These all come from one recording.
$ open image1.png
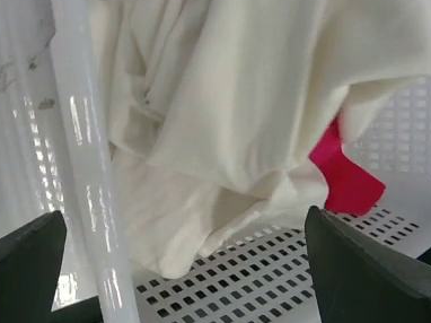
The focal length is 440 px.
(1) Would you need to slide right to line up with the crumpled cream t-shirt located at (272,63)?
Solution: yes
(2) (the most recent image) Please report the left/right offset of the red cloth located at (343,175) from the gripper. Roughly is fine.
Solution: 14 centimeters to the right
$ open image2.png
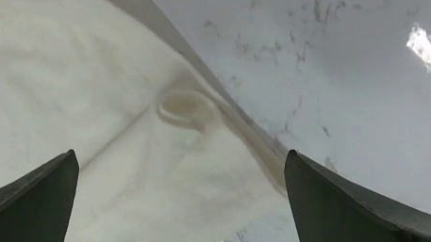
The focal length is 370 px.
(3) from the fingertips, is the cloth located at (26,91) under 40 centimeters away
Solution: yes
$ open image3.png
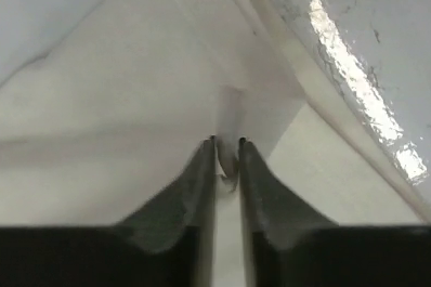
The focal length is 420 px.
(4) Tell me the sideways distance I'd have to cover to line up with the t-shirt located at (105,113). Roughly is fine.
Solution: 6 centimeters to the left
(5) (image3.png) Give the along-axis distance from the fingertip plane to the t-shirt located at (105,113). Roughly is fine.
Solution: 5 centimeters
